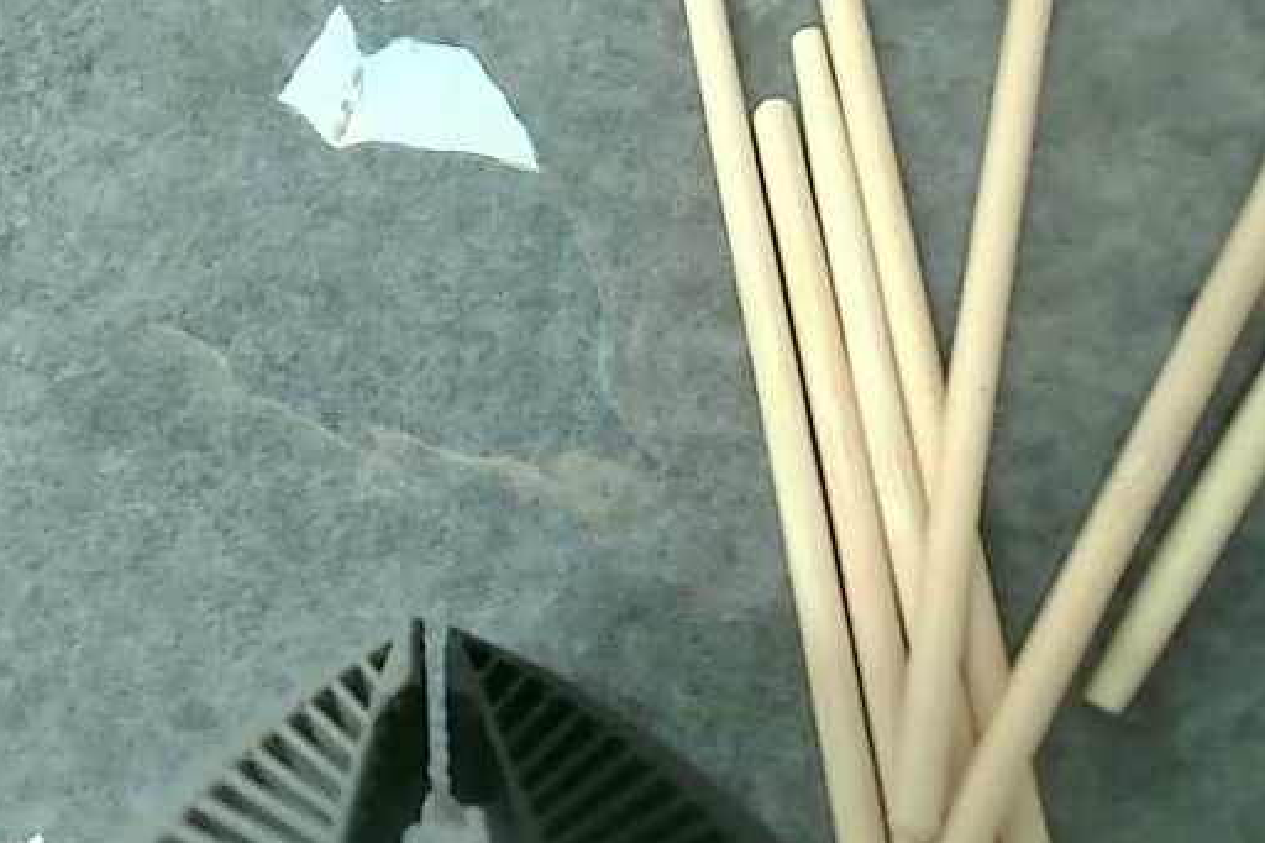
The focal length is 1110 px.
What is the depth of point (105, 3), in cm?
19.4
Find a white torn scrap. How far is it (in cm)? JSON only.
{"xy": [416, 97], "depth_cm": 17.6}
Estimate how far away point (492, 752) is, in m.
0.107
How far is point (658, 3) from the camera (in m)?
0.171
